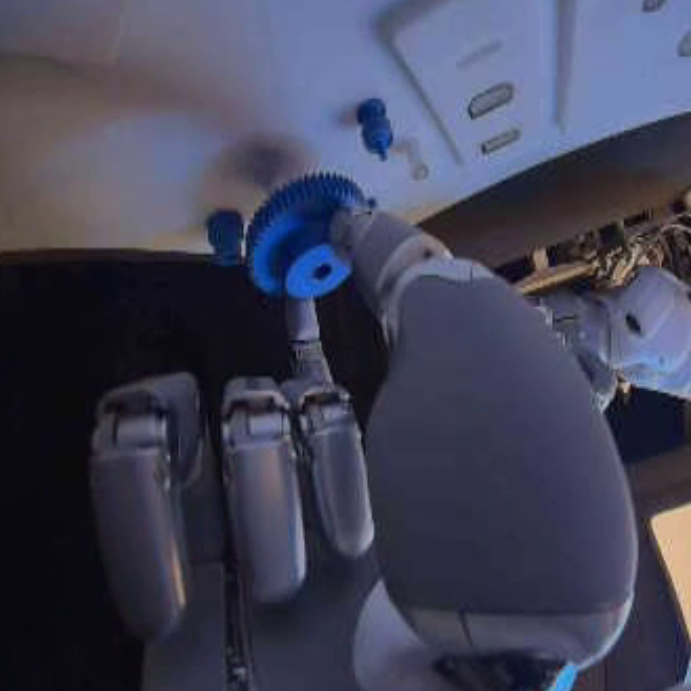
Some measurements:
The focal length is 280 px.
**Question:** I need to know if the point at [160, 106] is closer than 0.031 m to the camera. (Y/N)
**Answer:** N

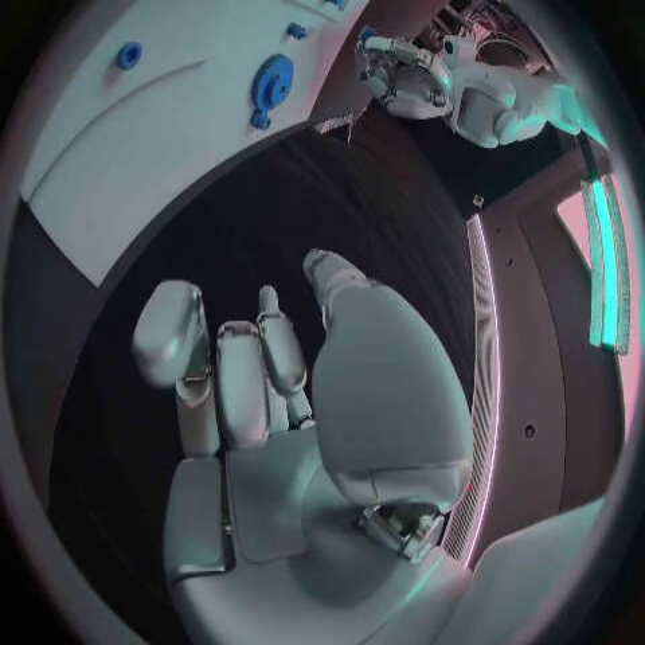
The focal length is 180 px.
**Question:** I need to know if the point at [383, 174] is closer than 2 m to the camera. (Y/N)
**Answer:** Y

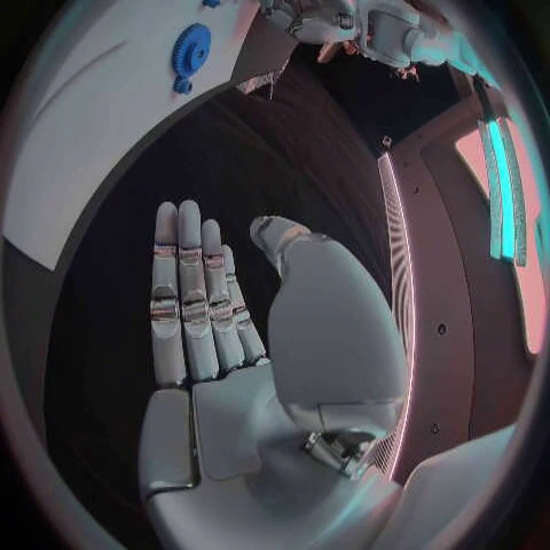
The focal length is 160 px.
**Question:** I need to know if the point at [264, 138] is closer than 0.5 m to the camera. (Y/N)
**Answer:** N

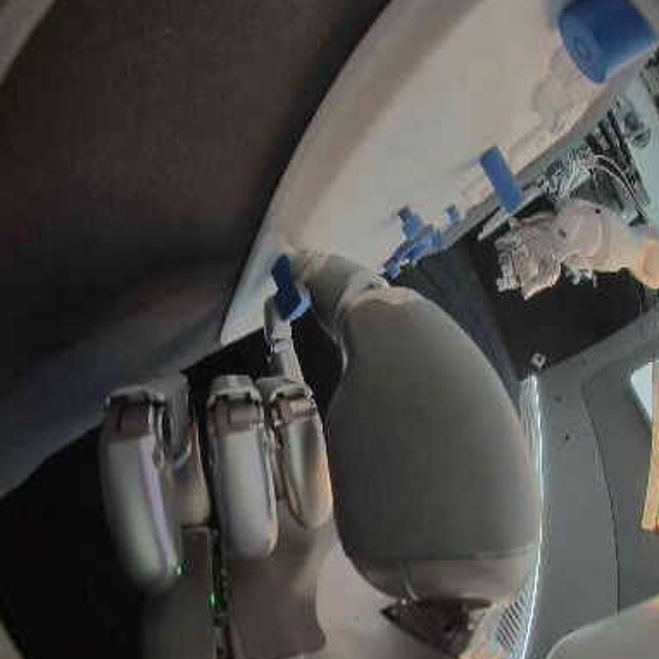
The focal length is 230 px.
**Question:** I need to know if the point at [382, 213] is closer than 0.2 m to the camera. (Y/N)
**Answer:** Y

